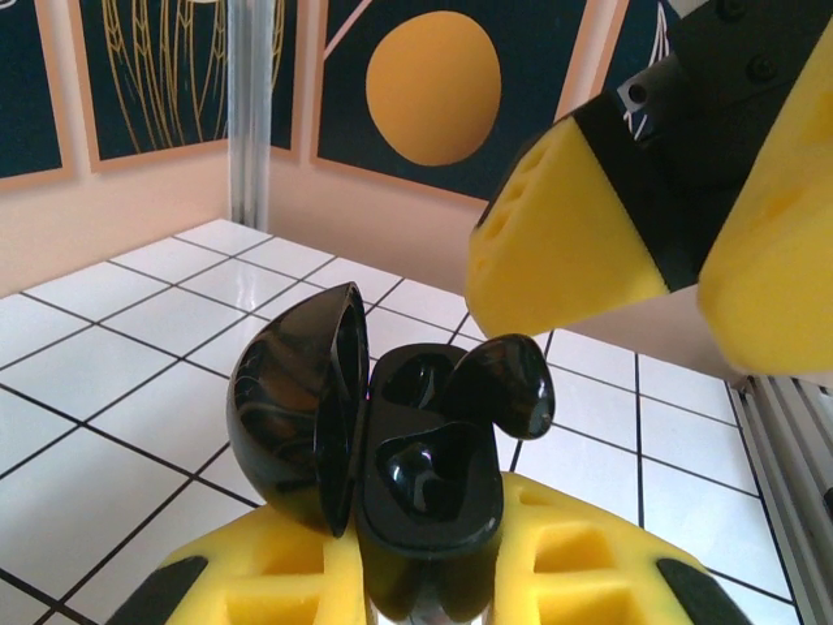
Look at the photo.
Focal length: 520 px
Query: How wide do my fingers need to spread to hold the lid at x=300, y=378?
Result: 0.021 m.
